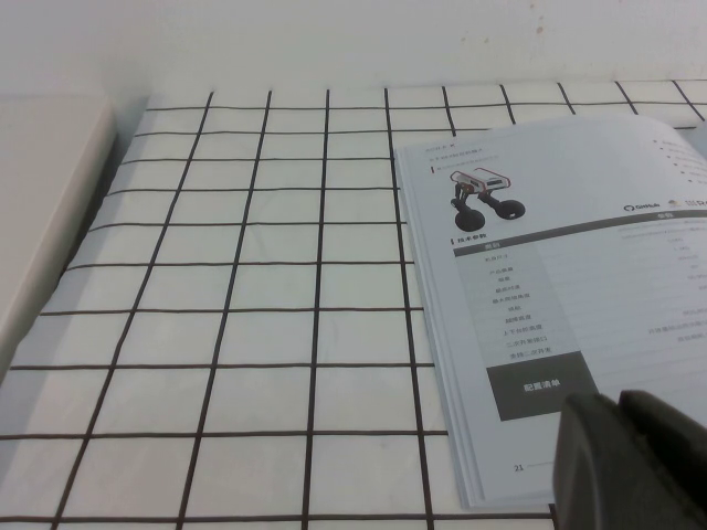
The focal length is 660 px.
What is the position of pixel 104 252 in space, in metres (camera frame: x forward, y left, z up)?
(0.399, 0.145, 0.013)

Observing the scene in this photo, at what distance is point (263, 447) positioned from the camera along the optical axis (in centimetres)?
28.8

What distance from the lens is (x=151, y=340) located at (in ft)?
1.116

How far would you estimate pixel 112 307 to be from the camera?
1.184 feet

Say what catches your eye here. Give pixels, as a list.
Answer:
- two-wheeled-robot leaf (563, 288)

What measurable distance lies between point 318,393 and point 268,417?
26 millimetres

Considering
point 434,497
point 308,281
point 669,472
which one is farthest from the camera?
point 308,281

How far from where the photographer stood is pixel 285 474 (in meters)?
0.277

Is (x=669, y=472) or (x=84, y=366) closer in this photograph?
(x=669, y=472)

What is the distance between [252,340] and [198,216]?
12.2 centimetres

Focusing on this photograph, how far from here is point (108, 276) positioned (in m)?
0.381

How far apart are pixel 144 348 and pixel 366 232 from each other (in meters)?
0.147

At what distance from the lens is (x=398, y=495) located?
0.268 meters

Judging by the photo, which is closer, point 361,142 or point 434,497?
point 434,497

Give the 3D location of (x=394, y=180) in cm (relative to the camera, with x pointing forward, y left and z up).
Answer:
(45.2, -3.1, 6.3)

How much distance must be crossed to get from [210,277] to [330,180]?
12.1 cm

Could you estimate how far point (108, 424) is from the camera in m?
0.300

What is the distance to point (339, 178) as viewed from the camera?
456mm
